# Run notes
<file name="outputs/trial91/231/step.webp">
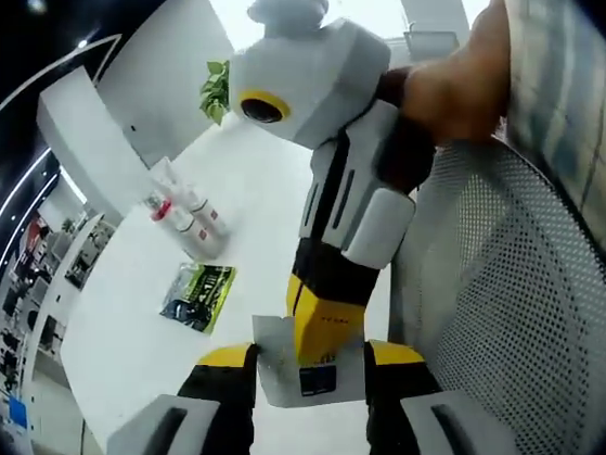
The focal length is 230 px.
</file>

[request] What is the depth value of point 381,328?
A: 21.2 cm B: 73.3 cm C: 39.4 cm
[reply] A: 21.2 cm
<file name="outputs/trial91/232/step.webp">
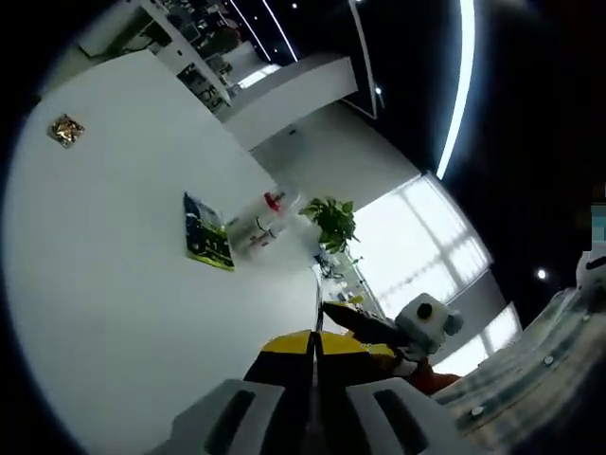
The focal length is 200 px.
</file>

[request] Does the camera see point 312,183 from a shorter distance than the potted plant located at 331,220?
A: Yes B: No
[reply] B: No
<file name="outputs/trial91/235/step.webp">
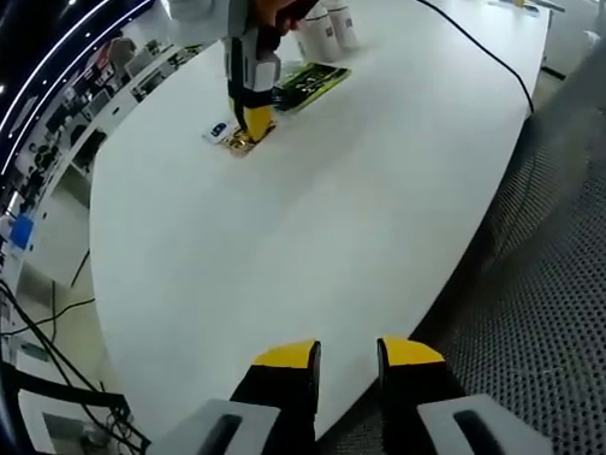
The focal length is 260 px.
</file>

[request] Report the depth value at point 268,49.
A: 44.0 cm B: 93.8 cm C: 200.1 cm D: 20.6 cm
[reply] D: 20.6 cm
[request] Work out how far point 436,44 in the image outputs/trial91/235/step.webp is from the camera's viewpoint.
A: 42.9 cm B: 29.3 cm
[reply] B: 29.3 cm
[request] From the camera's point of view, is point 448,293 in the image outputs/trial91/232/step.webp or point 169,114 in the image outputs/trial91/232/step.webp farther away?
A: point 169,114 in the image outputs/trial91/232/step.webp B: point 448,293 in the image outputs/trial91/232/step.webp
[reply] B: point 448,293 in the image outputs/trial91/232/step.webp
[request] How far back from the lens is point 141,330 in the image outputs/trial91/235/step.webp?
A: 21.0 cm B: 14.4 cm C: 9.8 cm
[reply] A: 21.0 cm
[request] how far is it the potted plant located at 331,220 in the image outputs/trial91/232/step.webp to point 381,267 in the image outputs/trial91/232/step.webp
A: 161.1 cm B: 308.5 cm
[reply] A: 161.1 cm
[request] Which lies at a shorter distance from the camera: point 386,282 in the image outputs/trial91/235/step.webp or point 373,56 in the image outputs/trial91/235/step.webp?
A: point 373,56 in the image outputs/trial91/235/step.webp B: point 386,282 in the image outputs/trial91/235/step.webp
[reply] B: point 386,282 in the image outputs/trial91/235/step.webp
